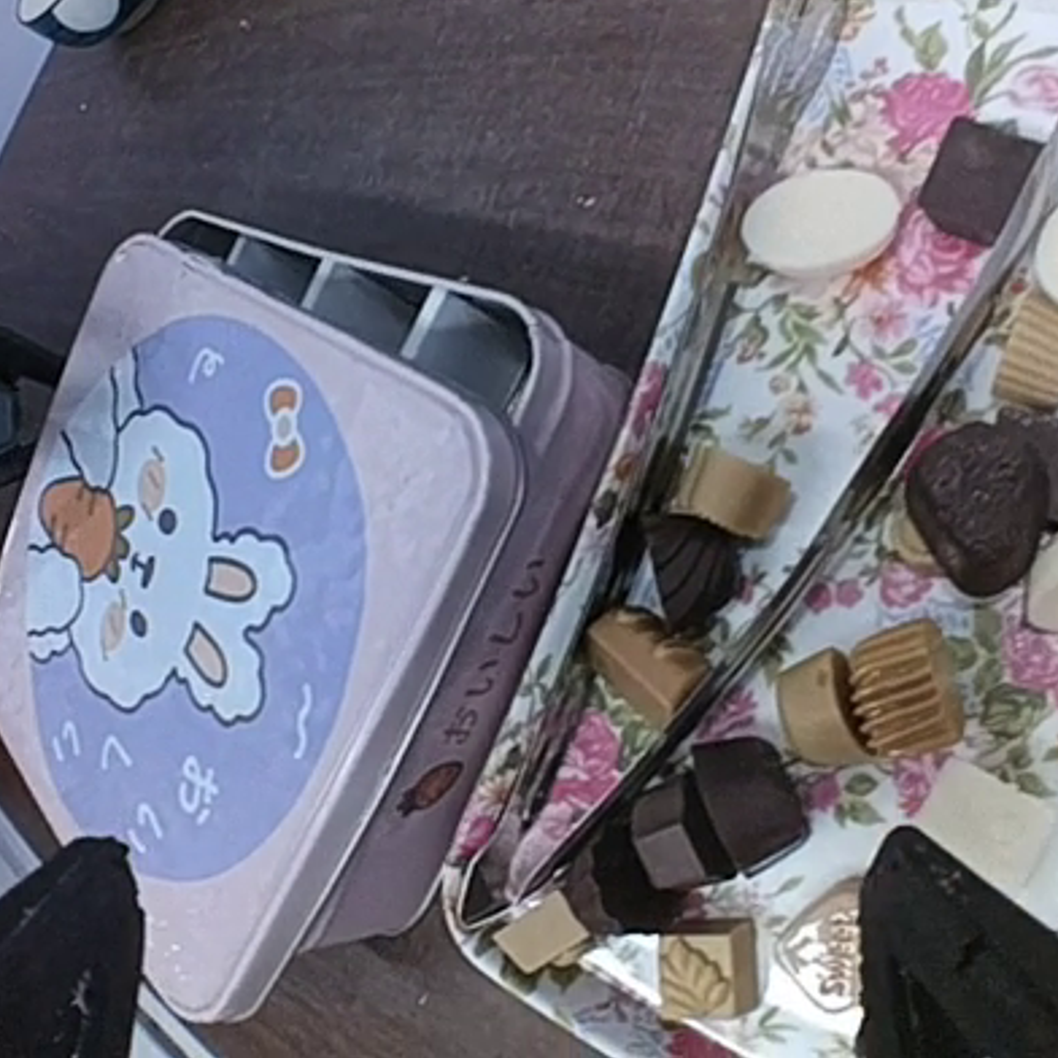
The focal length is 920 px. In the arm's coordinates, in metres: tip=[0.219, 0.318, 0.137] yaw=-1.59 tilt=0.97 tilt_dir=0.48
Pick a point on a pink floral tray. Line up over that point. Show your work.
Pink floral tray: at (956, 33)
Spot straight below the gripper: (770, 825)
Error right in the image ~ 0.076 m
Error up in the image ~ 0.192 m
Image right, in the arm's axes = (cos(yaw), sin(yaw)) = (cos(-1.59), sin(-1.59)) = (-0.019, -1.000)
Image up, in the arm's axes = (-sin(yaw), cos(yaw)) = (1.000, -0.019)
Move = error right * image right + error up * image up = 0.076 * (-0.019, -1.000) + 0.192 * (1.000, -0.019) = (0.191, -0.080) m
Goal = tip + move = (0.219, 0.318) + (0.191, -0.080) = (0.410, 0.238) m
Distance to move = sqrt(0.191**2 + (-0.080)**2) = 0.207 m
Lined up before the move (within 0.02 m)? 0.207 >= 0.02, so no
